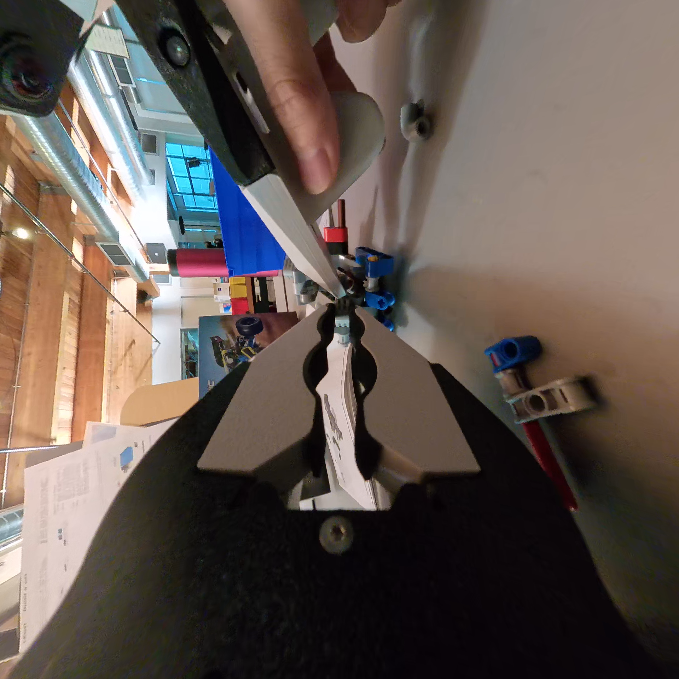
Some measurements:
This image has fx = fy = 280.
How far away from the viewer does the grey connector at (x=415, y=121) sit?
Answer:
120 millimeters, roughly.
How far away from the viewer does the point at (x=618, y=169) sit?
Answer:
64 millimeters, roughly.
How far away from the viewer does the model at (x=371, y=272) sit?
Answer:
143 millimeters, roughly.
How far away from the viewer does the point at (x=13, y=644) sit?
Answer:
575 millimeters, roughly.
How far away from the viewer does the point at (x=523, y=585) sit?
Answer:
44 millimeters, roughly.
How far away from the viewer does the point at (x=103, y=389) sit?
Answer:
4624 millimeters, roughly.
